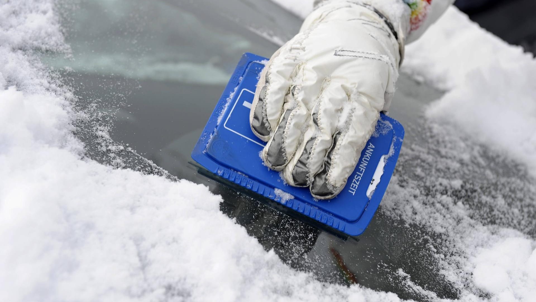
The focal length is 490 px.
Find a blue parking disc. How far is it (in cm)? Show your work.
Position in the image: (251, 174)
Edges: (208, 122), (382, 196)
Size in pixels = √((382 - 208)² + (196 - 122)²) = 189 px
True size ≈ 15.0 cm
Depth = focal length × true size / size in pixels = 490 × 15.0 / 189 = 38.9 cm
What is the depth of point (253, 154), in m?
0.390
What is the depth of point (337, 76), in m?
0.391
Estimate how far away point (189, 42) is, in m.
0.478
